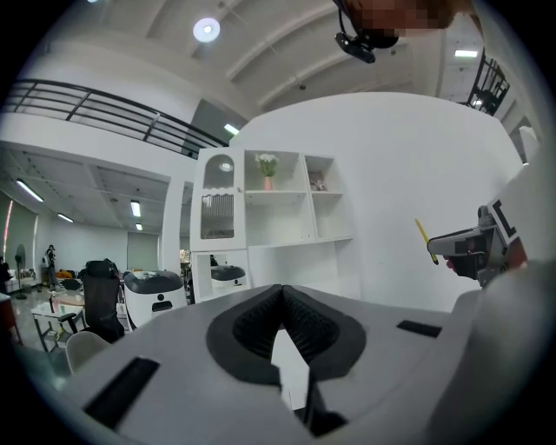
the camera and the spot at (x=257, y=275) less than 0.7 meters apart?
No
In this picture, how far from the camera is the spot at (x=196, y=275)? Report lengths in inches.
Approximately 23.2 inches
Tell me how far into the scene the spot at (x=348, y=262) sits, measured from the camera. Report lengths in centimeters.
Approximately 87.2 centimeters
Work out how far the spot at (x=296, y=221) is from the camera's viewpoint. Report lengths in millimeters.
Approximately 1010 millimeters
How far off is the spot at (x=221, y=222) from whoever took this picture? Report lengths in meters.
Approximately 0.663 meters
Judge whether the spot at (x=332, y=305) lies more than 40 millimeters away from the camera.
Yes
